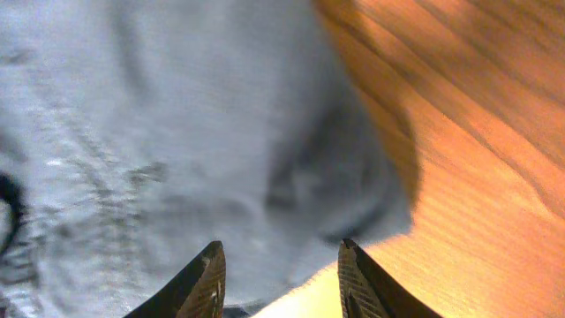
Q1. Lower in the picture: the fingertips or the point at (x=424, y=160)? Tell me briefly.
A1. In the picture, the fingertips appear lower than the point at (x=424, y=160).

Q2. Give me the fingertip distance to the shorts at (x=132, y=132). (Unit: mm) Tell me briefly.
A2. 130 millimeters.

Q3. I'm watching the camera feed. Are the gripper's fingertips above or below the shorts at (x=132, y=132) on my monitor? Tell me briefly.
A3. The gripper's fingertips appear below the shorts at (x=132, y=132) in the photo.

